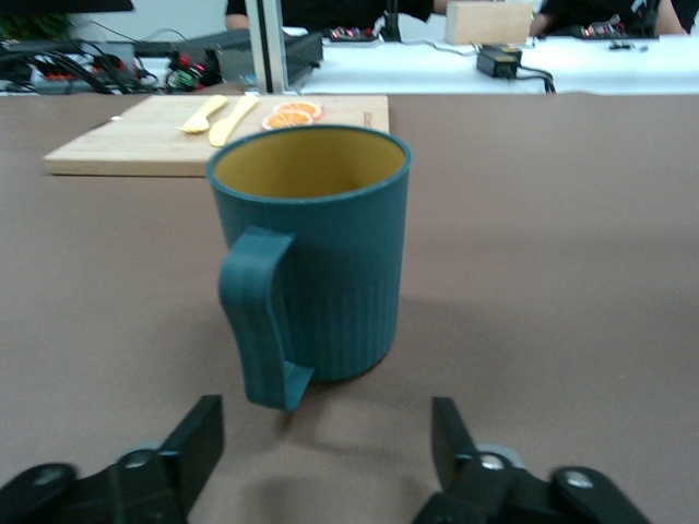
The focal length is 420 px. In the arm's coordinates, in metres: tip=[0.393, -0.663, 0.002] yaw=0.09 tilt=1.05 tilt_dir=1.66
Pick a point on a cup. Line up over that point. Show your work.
Cup: at (312, 258)
Spot straight below the gripper: (328, 446)
Offset right in the image ≈ -0.003 m
Offset up in the image ≈ 0.026 m
Image right, in the arm's axes = (cos(yaw), sin(yaw)) = (cos(0.09), sin(0.09)) = (0.996, 0.090)
Image up, in the arm's axes = (-sin(yaw), cos(yaw)) = (-0.090, 0.996)
Move = offset right × image right + offset up × image up = -0.003 × (0.996, 0.090) + 0.026 × (-0.090, 0.996) = (-0.005, 0.026) m
Target = tip + move = (0.393, -0.663) + (-0.005, 0.026) = (0.388, -0.637) m
Length of the move = √((-0.005)² + 0.026²) = 0.026 m
Already lined up (within 0.02 m)? 0.026 ≥ 0.02, so no
